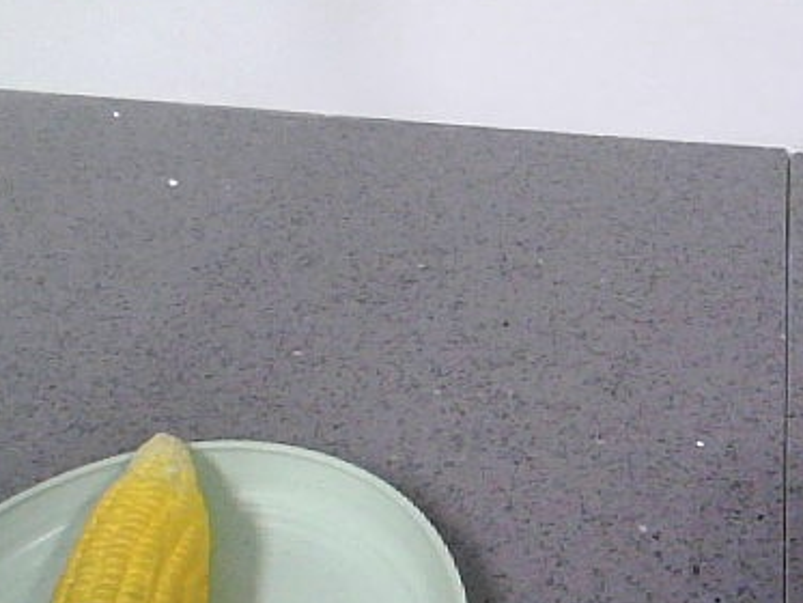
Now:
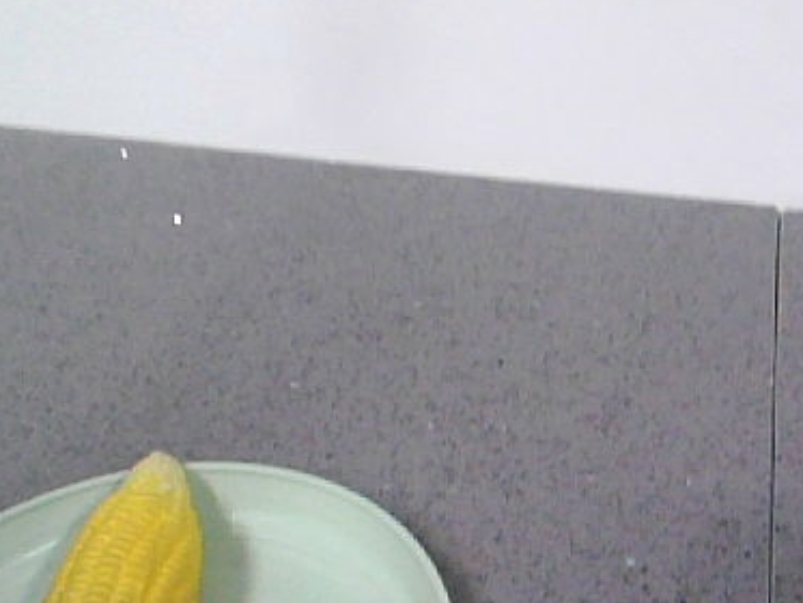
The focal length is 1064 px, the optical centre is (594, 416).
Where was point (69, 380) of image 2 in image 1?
[72, 355]
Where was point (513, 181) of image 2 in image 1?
[513, 131]
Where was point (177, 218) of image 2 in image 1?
[172, 181]
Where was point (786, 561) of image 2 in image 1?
[801, 522]
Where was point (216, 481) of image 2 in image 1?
[222, 459]
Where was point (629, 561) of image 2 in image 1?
[641, 527]
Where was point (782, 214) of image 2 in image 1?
[791, 157]
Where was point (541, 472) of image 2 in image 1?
[550, 438]
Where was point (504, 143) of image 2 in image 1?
[503, 91]
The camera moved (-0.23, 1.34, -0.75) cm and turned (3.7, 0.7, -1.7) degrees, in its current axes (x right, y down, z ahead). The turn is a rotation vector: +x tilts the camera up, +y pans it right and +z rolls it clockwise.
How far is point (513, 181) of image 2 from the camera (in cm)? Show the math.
Match in image 1: (513, 131)
Lens distortion: small
Without the rotation = (513, 131) rotated by (-3.7, -0.7, 1.7) degrees = (509, 201)
Shift in y = 201 − 181 = 20 px
Pixels from centre = 201 − 416 = -215 px
Depth = (focal length × move down − pixels from centre × move ahead) / shift = (1064 × 1.34 − (-215) × (-0.75)) / 20 = (1425.76 − 161.25) / 20 = 1264.51 / 20 = 63.2 cm
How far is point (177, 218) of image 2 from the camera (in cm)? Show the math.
Match in image 1: (172, 181)
Lens distortion: small
Without the rotation = (172, 181) rotated by (-3.7, -0.7, 1.7) degrees = (168, 239)
Shift in y = 239 − 218 = 21 px
Pixels from centre = 239 − 416 = -177 px
Depth = (focal length × move down − pixels from centre × move ahead) / shift = (1064 × 1.34 − (-177) × (-0.75)) / 21 = (1425.76 − 132.75) / 21 = 1293.01 / 21 = 61.6 cm
